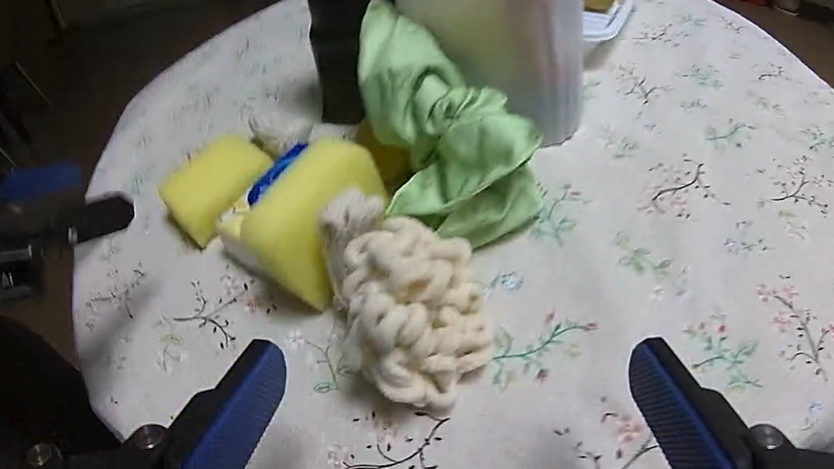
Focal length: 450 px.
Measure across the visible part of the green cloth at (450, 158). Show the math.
True span ≈ 10.8 cm
Edge pixels: (359, 83), (527, 222)
Apparent span = √((527 − 359)² + (222 − 83)²) = 218 px
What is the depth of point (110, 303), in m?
0.21
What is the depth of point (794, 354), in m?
0.15
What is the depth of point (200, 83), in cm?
38.3
